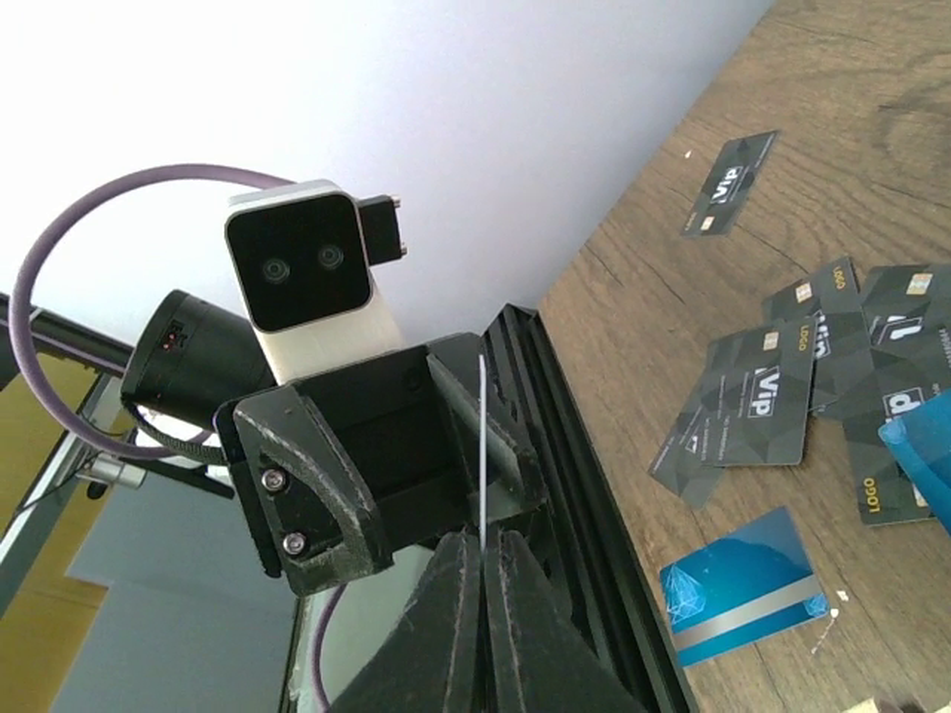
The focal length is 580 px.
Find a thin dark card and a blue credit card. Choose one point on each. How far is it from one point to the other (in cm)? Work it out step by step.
Thin dark card: pixel (724, 192), depth ≈ 43.7 cm
Blue credit card: pixel (745, 587), depth ≈ 28.7 cm
Gap in the image plane ≈ 24.6 cm
Depth gap = 43.7 - 28.7 = 15.0 cm
Straight-line distance = √(gap in the image plane² + depth gap²) = √(24.6² + 15.0²) = 28.8 cm
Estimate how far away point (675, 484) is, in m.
0.356
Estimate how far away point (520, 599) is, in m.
0.069
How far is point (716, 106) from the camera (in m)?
0.497
